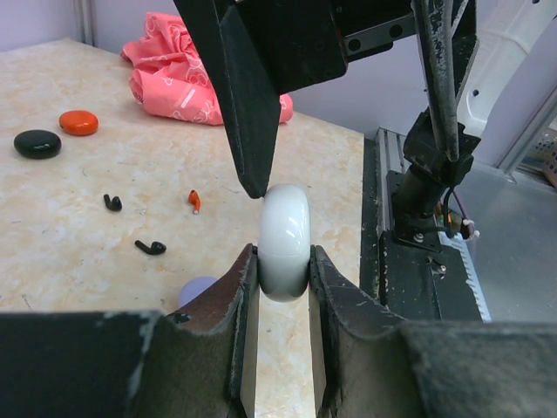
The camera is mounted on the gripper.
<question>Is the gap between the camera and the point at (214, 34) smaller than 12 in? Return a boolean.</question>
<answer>True</answer>
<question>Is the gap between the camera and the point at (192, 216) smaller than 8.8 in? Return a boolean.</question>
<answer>False</answer>
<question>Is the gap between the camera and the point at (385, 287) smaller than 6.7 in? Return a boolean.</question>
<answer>False</answer>
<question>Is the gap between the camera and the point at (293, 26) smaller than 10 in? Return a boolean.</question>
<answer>True</answer>
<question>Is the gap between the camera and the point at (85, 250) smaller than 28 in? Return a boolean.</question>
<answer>True</answer>
